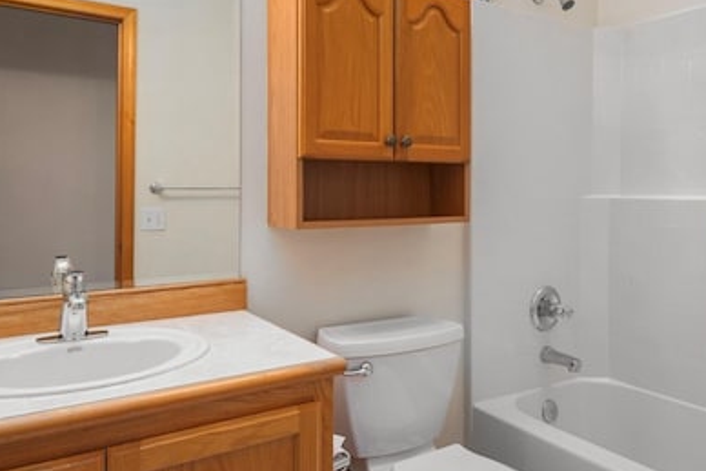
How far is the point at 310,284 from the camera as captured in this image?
1781 mm

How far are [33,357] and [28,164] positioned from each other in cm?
48

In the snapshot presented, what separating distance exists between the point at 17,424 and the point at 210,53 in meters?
1.09

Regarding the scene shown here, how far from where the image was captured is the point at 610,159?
2365mm

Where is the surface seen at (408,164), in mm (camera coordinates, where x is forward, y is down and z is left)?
(1956, -247, -194)

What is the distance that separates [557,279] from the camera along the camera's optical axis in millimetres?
2308

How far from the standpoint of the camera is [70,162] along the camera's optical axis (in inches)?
57.9

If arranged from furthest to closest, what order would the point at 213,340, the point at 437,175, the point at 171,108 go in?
the point at 437,175 > the point at 171,108 > the point at 213,340

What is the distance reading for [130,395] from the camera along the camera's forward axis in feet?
3.19

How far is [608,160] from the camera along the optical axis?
2.37 metres

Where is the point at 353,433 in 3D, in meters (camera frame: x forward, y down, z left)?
(1.61, 0.56, 0.00)

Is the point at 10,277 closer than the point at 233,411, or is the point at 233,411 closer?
the point at 233,411

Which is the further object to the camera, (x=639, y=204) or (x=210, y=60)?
(x=639, y=204)

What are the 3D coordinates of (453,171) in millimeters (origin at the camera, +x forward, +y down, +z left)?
(1910, -217, -344)

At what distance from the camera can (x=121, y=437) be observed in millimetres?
965

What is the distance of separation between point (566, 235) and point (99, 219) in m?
1.76

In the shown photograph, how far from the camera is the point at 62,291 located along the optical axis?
4.66 ft

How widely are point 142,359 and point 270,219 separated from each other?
1.75 feet

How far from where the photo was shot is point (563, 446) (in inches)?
68.0

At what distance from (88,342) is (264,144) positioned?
0.72 meters

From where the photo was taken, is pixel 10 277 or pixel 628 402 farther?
pixel 628 402

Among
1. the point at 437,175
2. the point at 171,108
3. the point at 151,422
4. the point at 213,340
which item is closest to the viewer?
the point at 151,422

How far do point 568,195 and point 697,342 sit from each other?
0.72 meters
